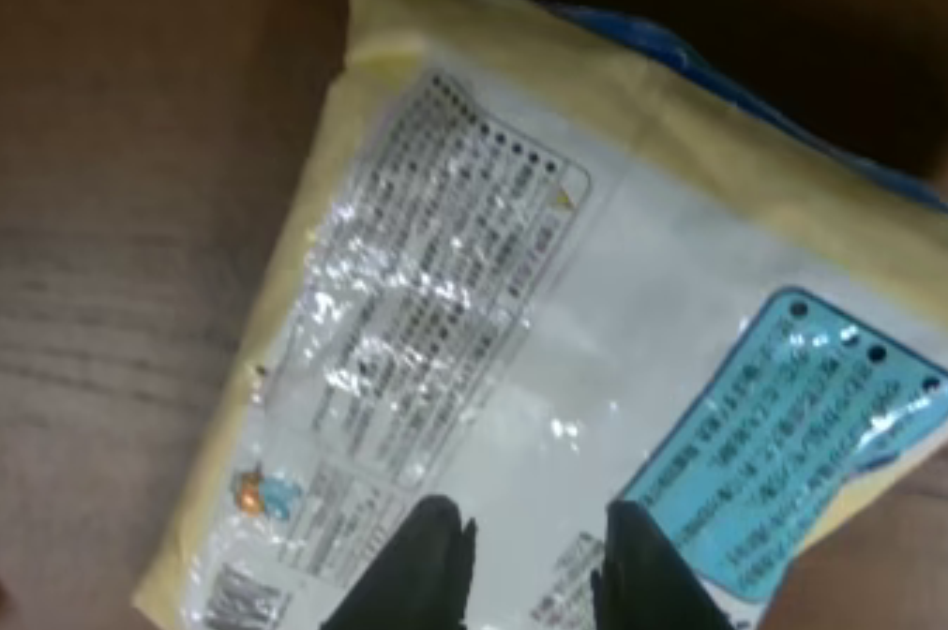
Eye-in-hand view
approach-axis distance from the fingertips to the packet at (611, 299)	5.3cm
end effector lateral offset to the packet at (611, 299)	right by 1.3cm
